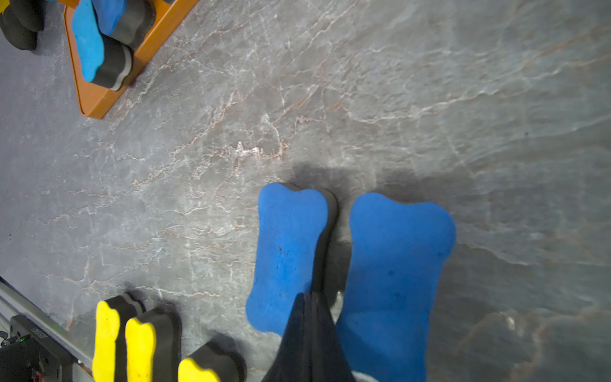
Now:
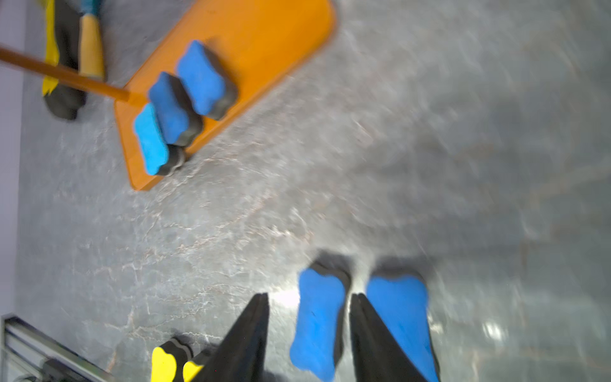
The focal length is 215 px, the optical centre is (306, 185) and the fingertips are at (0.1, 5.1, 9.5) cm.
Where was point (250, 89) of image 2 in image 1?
out of view
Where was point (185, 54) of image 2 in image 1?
out of view
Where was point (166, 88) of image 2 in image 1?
out of view
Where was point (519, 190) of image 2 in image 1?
out of view
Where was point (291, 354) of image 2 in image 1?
[248, 311]
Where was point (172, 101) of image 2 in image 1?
out of view
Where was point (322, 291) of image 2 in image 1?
[296, 216]
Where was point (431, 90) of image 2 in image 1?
out of view
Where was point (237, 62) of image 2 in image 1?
out of view
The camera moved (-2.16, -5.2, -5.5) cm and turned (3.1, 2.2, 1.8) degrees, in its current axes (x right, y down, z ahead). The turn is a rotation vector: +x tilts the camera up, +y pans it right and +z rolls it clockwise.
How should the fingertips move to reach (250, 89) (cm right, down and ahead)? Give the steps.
In image 1: out of view, so can't triangulate
Estimated depth: about 20.5 cm
Right of the camera: about -5.4 cm
Down from the camera: about -8.6 cm
From the fingertips = (right, down, depth) - fingertips = (-5.4, -8.6, 20.5) - (0.1, 5.1, 9.5) = (-5.5, -13.7, 11.0) cm
Would closing now pinch that exact spot? no
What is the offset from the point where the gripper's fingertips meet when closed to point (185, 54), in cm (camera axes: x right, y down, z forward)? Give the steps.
In image 1: out of view, so can't triangulate
Estimated depth: about 21.0 cm
Right of the camera: about -12.0 cm
Down from the camera: about -12.0 cm
From the fingertips = (right, down, depth) - fingertips = (-12.0, -12.0, 21.0) - (0.1, 5.1, 9.5) = (-12.1, -17.1, 11.5) cm
Would closing now pinch that exact spot? no
